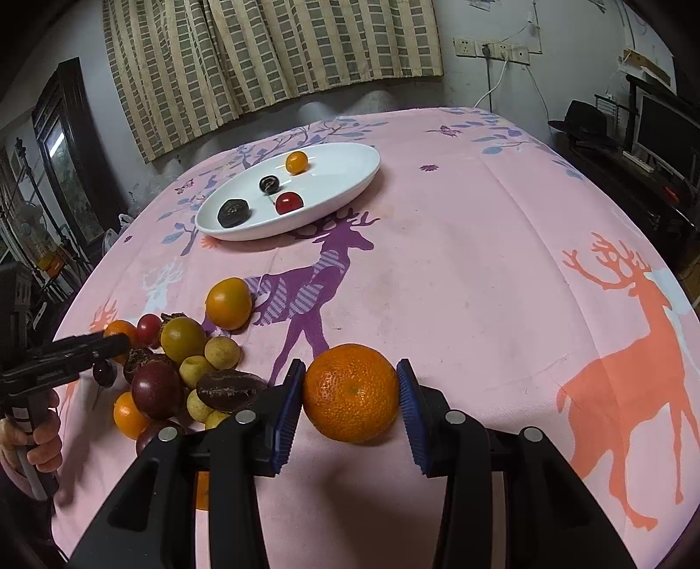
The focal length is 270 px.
- Which of the surface at <148, 415> and the pink tablecloth at <481, 263> is the camera farther from?
- The pink tablecloth at <481, 263>.
- Which of the surface at <310, 314> and the surface at <308, 107> is the camera farther from?
- The surface at <308, 107>.
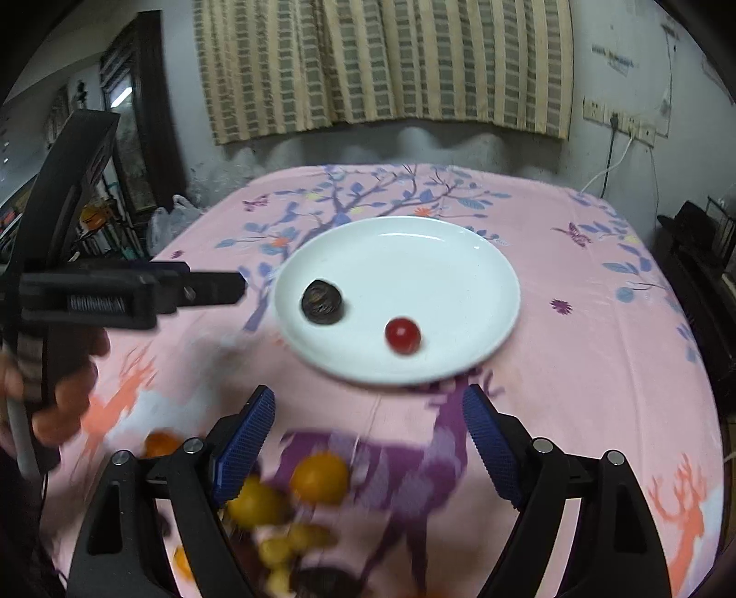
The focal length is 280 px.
- Which of the surface at <386, 214> and the surface at <324, 487> is the camera farther from?
- The surface at <386, 214>.
- Which of the surface at <453, 419> and the surface at <219, 205> is the camera farther from?
- The surface at <219, 205>.
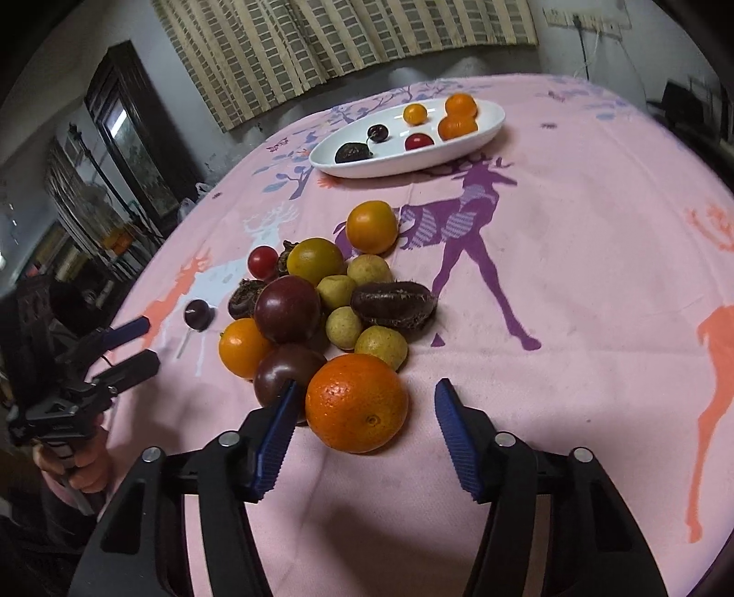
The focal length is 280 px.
- Which of the pink bench at <573, 285> and the round orange mandarin at <356, 403> is the camera farther from?
- The pink bench.
- Which of the surface at <258, 463> and the surface at <291, 407> is the camera farther from?
- The surface at <291, 407>.
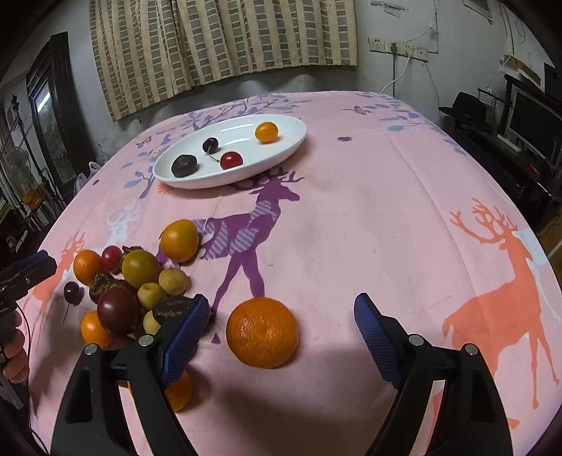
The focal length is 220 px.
- Which of the pink deer-print cloth at <386, 210> and the surface at <177, 401> is the camera farther from?
- The pink deer-print cloth at <386, 210>.
- Which of the mandarin at <261, 332> and the surface at <218, 317> is the camera farther from?
- The surface at <218, 317>.
